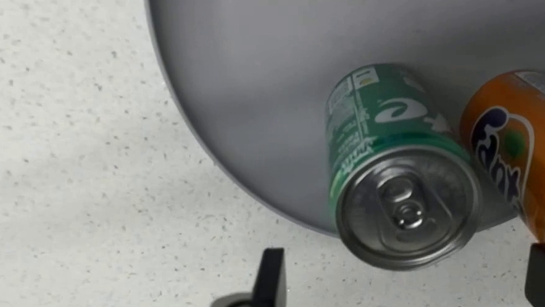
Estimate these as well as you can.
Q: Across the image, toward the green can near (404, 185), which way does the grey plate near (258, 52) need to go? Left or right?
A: Right
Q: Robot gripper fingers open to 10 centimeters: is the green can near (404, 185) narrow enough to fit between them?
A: Yes
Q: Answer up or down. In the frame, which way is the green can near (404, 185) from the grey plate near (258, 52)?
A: Down
